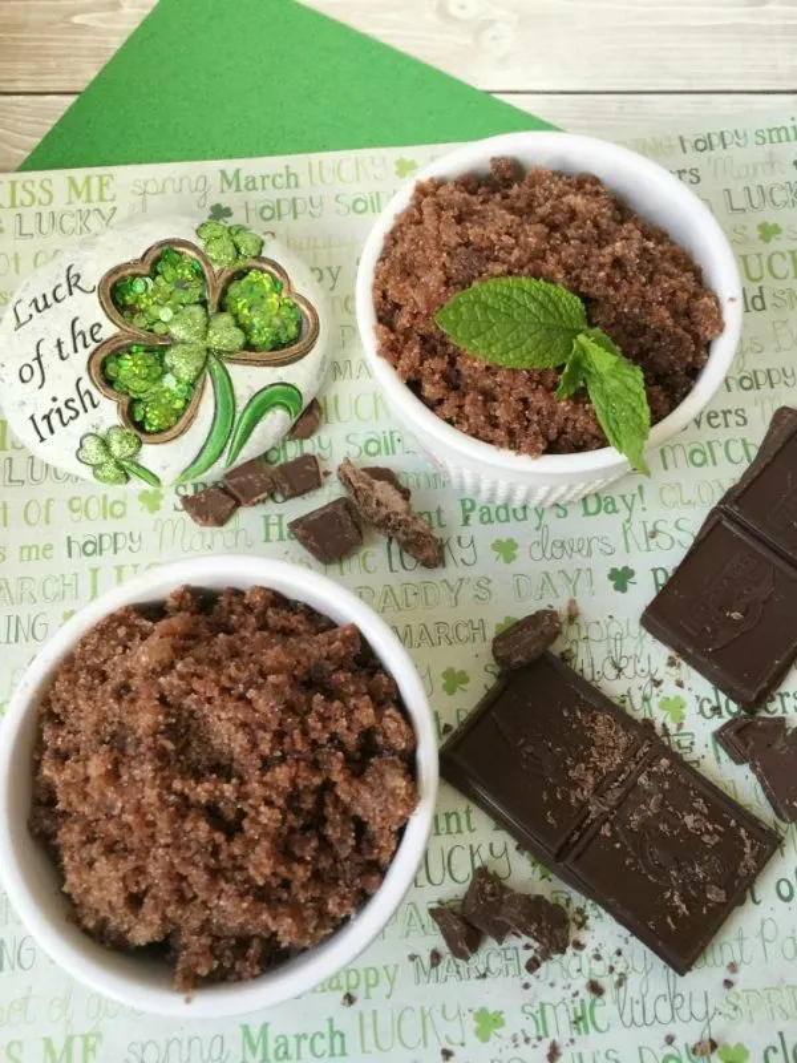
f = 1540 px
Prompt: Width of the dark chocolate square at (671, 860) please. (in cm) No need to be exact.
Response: About 4 cm across.

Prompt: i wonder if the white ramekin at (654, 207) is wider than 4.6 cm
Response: yes

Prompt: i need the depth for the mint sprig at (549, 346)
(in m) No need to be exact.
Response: Roughly 0.33 m from the viewpoint.

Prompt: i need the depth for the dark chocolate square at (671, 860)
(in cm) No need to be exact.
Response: I'd say 36 cm.

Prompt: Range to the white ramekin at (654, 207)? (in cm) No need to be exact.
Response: It's about 36 cm away.

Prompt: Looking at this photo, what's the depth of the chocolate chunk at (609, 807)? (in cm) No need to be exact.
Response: Its depth is about 37 cm.

